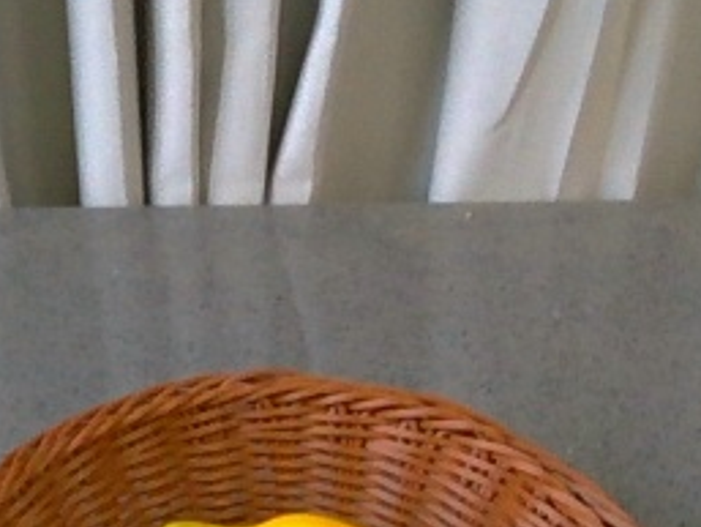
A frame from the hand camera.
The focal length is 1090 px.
distance camera the spot at pixel (x=184, y=345)
=> It's roughly 21.4 inches from the lens.
What distance is the spot at pixel (x=222, y=320) from the camera at?
=> The camera is 22.2 inches from the spot at pixel (x=222, y=320).
Kindly provide the distance between the spot at pixel (x=222, y=320) and the spot at pixel (x=143, y=416).
=> It comes to 7.1 inches.
is the spot at pixel (x=143, y=416) behind the spot at pixel (x=233, y=64) depth-wise
Reply YES or NO.
=> NO
